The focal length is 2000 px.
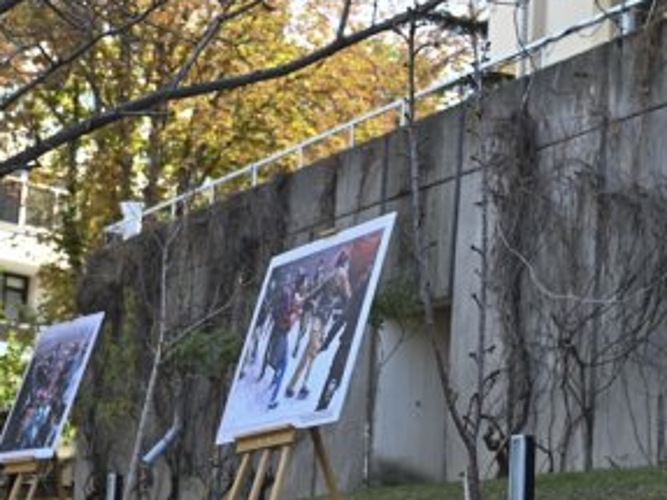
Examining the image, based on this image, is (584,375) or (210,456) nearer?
(584,375)

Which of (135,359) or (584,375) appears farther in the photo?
(135,359)

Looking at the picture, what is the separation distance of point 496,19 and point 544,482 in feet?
41.9

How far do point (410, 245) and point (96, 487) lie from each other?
29.7 feet

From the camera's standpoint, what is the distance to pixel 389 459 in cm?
2272

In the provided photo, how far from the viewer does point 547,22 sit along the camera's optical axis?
26.4 metres

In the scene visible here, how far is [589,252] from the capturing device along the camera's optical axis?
61.8ft

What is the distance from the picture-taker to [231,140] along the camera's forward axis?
3544 cm

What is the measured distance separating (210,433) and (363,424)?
3.66 m

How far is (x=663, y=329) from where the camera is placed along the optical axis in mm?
17738

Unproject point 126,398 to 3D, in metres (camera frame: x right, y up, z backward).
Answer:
(-2.86, -2.06, -28.19)

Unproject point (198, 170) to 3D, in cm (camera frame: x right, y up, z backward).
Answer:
(-240, 142, -3606)

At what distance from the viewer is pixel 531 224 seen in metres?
19.8

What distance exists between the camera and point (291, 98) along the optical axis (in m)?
35.4

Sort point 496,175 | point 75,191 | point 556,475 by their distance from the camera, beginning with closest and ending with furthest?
point 556,475 → point 496,175 → point 75,191

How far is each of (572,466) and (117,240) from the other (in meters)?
13.4

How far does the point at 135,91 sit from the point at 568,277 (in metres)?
16.2

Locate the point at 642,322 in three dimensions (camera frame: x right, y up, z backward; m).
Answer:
(2.79, -0.65, -17.94)

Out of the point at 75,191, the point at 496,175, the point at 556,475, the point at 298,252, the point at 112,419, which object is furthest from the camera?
the point at 75,191

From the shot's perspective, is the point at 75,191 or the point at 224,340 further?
the point at 75,191

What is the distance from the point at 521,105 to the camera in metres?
20.3

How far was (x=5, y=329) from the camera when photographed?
45648mm

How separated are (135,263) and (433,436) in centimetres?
792
